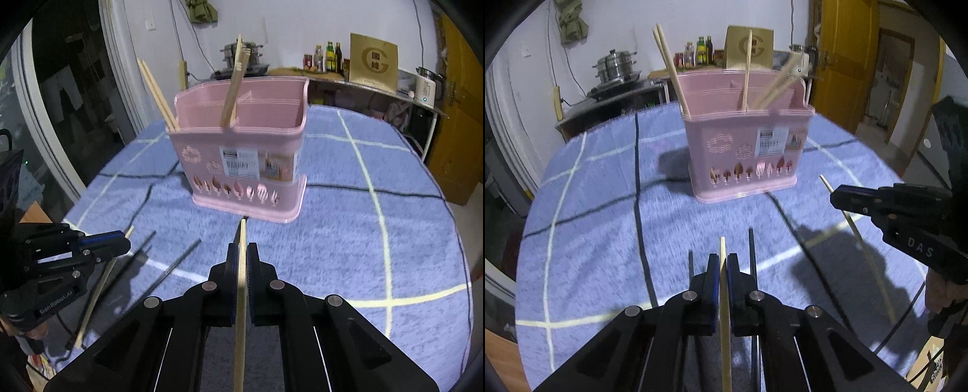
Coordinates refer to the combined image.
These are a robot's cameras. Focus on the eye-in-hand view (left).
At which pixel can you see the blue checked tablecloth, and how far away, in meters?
[347,235], 0.178 meters

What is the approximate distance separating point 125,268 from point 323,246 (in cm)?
23.7

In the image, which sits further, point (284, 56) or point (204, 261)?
point (284, 56)

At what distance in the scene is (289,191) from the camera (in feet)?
0.599

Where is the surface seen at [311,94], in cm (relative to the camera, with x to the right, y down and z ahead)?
(52.6, -79.5, 113.1)

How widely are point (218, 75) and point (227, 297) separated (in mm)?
1273

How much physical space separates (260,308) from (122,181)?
38.0cm

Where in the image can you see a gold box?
[374, 63]

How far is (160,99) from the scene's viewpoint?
16.8 cm

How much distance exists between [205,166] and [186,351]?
181 millimetres

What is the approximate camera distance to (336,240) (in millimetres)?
178

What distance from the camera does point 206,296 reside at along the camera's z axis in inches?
2.82

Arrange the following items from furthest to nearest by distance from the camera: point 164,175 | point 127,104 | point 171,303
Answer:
point 127,104 > point 164,175 > point 171,303

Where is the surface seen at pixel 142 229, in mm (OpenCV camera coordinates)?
(-137, 38, 233)

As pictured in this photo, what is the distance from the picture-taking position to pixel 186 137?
0.178 m

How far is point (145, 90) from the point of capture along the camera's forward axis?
90.0cm

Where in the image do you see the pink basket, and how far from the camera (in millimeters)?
[241,169], 182 millimeters

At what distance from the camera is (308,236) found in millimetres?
188

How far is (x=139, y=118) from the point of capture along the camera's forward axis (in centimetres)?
100.8

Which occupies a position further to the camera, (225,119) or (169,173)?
(169,173)
